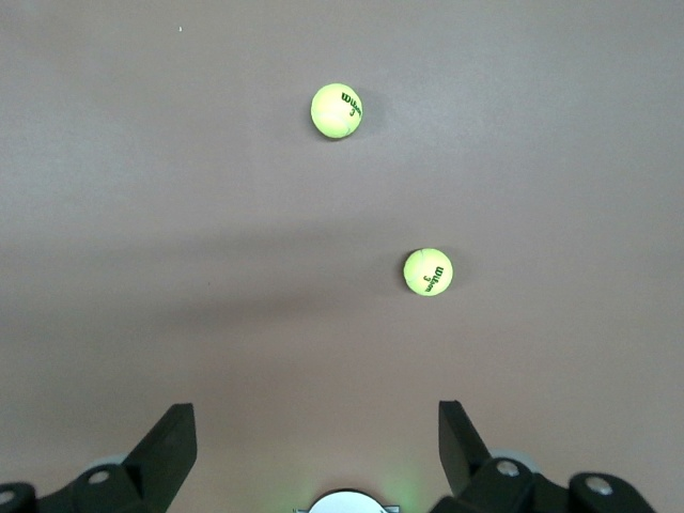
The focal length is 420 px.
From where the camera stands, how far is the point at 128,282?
0.64 m

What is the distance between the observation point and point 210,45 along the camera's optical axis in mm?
565

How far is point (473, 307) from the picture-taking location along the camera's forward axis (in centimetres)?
63.7

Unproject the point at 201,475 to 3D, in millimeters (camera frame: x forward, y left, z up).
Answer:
(717, 250, -379)

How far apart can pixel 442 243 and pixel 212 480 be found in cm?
56.8

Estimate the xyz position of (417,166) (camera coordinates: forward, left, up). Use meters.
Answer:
(0.593, -0.104, 0.132)

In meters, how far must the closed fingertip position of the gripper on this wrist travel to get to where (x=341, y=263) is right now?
0.47

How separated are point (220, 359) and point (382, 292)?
0.927 feet

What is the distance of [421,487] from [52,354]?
0.66m

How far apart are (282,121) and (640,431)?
2.474ft

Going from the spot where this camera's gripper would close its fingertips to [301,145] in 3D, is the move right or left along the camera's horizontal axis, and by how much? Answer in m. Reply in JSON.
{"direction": "left", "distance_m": 0.050}

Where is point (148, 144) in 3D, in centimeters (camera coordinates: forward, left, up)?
(59.5, 28.5, 16.4)

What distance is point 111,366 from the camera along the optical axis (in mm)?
674

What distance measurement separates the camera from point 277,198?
0.61m

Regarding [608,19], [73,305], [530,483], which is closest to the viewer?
[530,483]

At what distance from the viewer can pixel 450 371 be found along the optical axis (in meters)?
0.66

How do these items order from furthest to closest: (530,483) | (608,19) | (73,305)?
1. (73,305)
2. (608,19)
3. (530,483)

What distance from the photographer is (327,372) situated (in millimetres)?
667

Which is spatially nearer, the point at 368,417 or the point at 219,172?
the point at 219,172

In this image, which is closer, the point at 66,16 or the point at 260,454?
the point at 66,16

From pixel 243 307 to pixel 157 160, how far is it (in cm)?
25.1

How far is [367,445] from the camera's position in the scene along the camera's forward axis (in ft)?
2.28

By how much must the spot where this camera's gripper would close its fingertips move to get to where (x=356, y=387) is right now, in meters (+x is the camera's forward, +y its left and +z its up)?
(0.508, -0.030, -0.150)

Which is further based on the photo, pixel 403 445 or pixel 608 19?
pixel 403 445

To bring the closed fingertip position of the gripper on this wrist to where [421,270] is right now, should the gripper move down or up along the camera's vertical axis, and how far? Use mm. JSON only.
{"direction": "up", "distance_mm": 42}

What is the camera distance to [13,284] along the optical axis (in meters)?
0.65

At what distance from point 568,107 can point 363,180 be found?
0.30m
